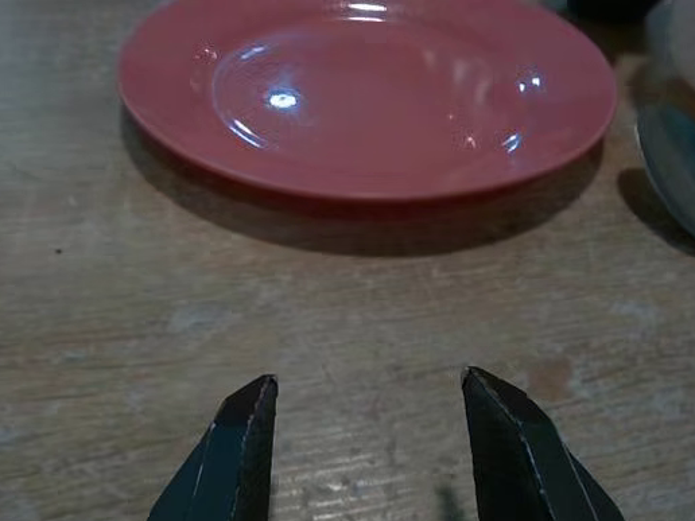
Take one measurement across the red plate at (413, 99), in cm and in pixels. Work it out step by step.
Physical size ≈ 17.7 cm
Edge pixels: (123, 99), (614, 99)
Apparent size = 614 − 123 = 491 px
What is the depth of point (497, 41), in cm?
25.1
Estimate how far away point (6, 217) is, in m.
0.184
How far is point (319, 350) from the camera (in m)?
0.152
